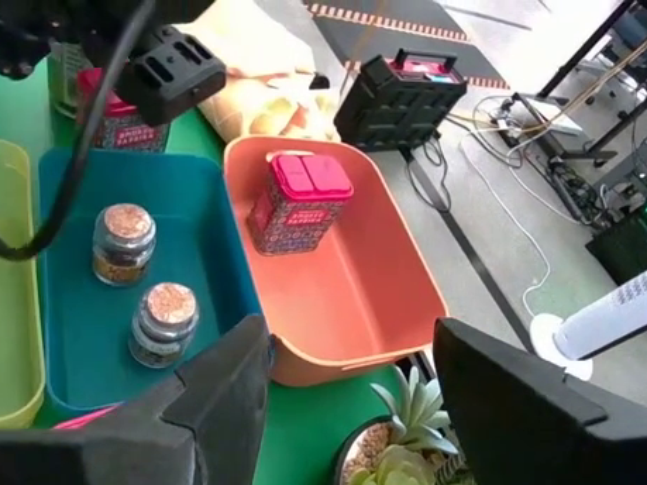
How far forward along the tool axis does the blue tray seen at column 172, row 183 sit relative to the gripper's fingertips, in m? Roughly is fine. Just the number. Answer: 0.27
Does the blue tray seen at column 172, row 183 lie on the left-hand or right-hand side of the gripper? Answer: left
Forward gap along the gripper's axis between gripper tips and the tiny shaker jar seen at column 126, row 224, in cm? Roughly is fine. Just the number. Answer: 19
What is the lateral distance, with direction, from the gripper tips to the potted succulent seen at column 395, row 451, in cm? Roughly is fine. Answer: right 3
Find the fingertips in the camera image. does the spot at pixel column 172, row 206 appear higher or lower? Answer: higher
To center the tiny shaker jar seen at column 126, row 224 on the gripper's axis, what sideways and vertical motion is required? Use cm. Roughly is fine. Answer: left 14, then down 3
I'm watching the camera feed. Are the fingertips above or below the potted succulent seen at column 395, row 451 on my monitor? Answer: above
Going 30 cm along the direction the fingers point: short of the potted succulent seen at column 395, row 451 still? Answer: nope
